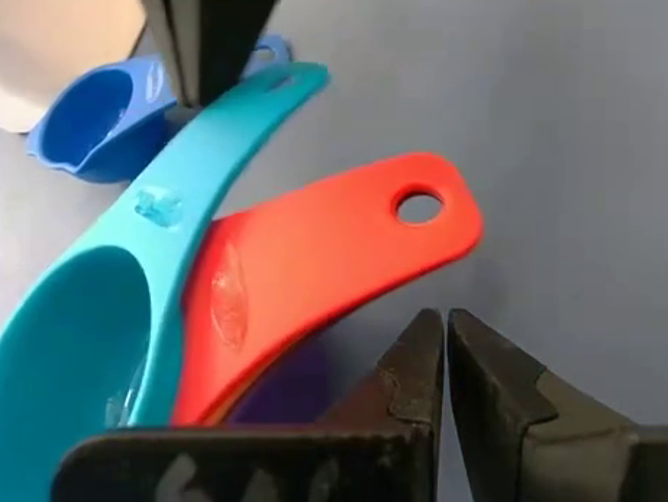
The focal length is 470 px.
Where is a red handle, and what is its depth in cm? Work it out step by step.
Position in the image: (307, 254)
Endpoints: (185, 343), (449, 164)
Span in pixels = √((449 − 185)² + (343 − 164)²) = 319 px
True span ≈ 6.5 cm
Distance = focal length × true span / span in pixels = 470 × 6.5 / 319 = 9.6 cm
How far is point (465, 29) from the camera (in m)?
0.17
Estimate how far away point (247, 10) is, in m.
0.13
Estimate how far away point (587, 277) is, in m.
0.12
